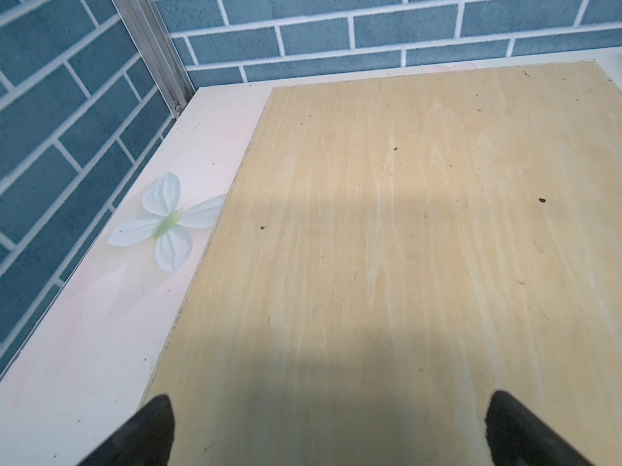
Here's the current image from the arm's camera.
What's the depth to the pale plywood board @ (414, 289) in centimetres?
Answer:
17.7cm from the camera.
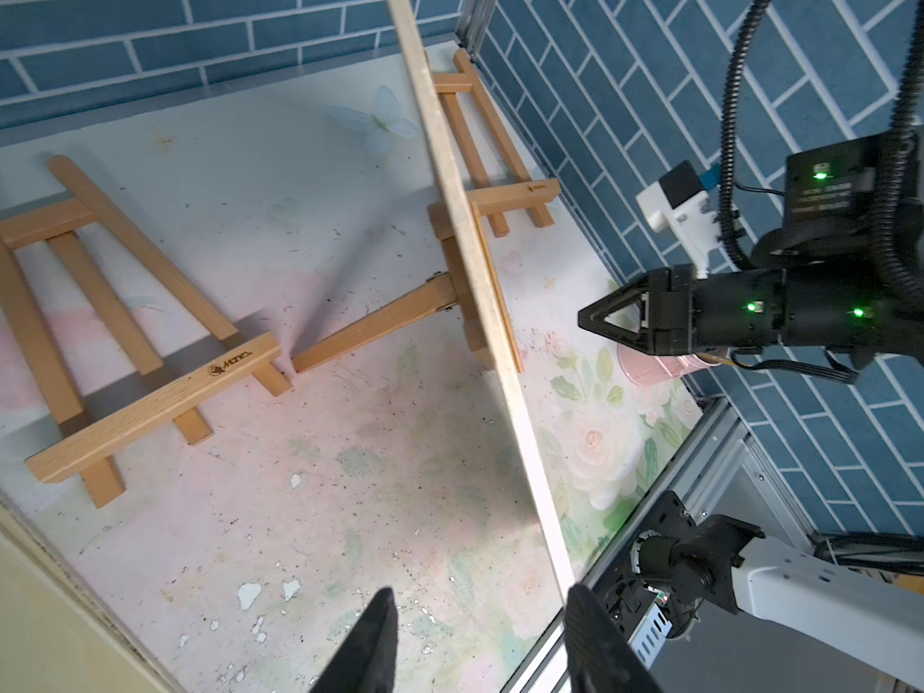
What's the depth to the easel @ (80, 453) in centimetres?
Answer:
30.4cm from the camera.
